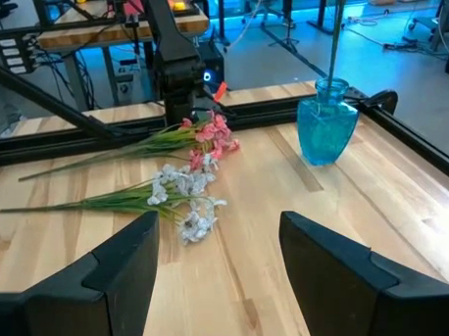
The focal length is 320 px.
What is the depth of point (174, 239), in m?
0.406
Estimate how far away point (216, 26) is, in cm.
363.1
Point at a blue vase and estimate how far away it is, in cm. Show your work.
Position in the image: (326, 117)
Edge pixels: (327, 81), (327, 164)
Size in pixels = 164 - 81 = 83 px
Real size ~ 12.7 cm
Depth = focal length * real size / size in pixels = 320 * 12.7 / 83 = 49.0 cm
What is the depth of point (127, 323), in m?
0.070
